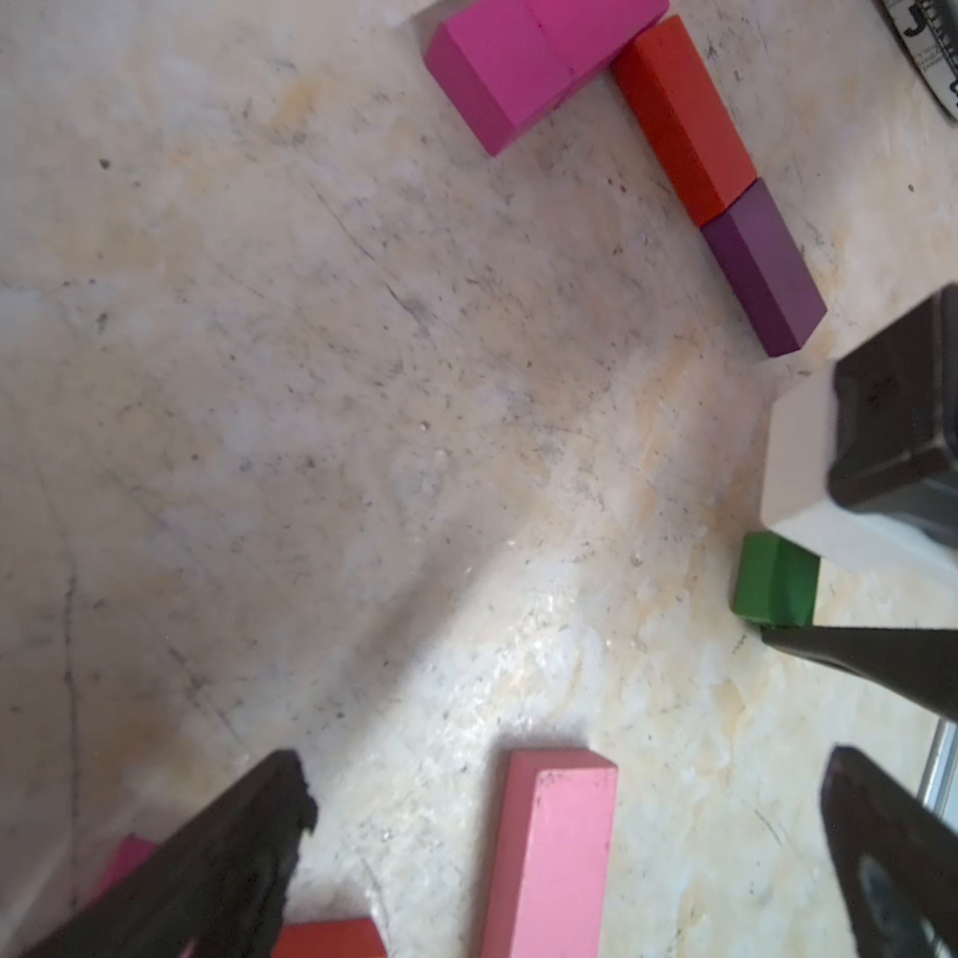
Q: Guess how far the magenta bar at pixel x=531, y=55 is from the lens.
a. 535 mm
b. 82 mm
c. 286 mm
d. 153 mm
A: d
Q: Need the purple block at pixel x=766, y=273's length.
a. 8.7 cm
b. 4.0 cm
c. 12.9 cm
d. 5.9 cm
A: d
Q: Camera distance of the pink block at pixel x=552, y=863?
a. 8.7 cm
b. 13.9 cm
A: b
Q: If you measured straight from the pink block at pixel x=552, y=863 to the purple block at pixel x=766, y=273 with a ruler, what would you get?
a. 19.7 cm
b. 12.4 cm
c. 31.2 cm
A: a
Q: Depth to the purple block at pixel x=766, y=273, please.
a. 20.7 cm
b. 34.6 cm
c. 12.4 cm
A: a
